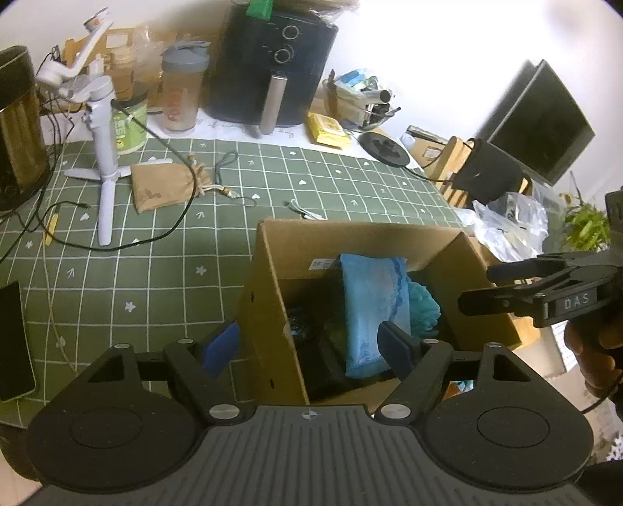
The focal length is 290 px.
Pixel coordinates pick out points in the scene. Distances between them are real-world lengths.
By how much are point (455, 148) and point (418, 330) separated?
2.059 ft

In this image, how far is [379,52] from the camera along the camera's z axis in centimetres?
80.9

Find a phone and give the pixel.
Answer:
(13,342)

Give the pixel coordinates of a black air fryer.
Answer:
[271, 66]

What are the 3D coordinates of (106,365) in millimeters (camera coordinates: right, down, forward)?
(-67, 35, 74)

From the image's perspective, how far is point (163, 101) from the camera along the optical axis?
0.45 metres

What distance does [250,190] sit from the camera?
1.602 feet

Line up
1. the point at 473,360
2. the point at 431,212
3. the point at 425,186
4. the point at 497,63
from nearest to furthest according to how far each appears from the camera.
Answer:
the point at 473,360
the point at 431,212
the point at 425,186
the point at 497,63

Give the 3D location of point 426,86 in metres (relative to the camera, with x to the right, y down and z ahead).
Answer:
(0.473, -0.695, 0.938)

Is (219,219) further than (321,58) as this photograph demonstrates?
No

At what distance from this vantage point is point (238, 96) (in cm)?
54.0

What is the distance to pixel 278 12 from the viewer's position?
0.40 meters

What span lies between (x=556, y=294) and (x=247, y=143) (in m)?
0.59

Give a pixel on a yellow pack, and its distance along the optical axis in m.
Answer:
(327, 131), 0.637 m

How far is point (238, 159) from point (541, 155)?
1662mm

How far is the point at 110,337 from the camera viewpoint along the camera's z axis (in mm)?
275

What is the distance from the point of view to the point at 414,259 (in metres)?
0.35

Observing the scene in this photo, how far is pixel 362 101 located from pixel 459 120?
0.78m

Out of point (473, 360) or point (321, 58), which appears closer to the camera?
point (473, 360)

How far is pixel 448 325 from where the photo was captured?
343 mm

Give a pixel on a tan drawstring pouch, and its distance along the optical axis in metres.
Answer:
(163, 184), 0.407 metres

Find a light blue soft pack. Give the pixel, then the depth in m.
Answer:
(369,311), 0.279 m

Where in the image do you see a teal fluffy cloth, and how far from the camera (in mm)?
(421, 308), 318 mm
